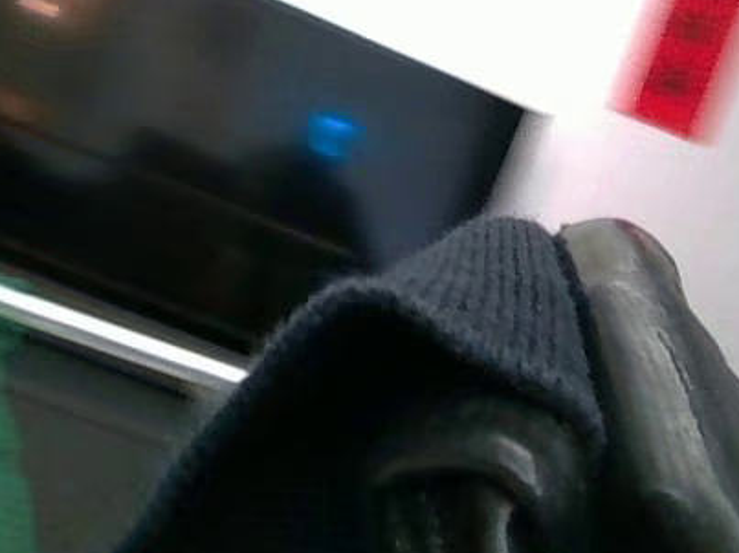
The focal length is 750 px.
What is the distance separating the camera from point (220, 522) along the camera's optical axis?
73 mm

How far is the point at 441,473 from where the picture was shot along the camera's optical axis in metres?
0.068

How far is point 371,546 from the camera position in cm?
7.1

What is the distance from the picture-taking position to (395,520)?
7.0 centimetres

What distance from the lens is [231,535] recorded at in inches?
2.91

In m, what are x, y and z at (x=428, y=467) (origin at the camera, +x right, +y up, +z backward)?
(0.005, -0.017, -0.068)

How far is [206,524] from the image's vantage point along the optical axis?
0.238 feet

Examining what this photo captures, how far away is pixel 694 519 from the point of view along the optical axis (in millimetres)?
65

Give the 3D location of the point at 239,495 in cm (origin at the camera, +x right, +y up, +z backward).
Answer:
(-1.2, -2.0, -7.2)

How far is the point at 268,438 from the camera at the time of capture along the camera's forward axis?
0.070 m

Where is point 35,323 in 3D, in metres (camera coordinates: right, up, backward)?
(-0.328, -0.044, -0.768)

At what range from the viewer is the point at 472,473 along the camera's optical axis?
0.066m
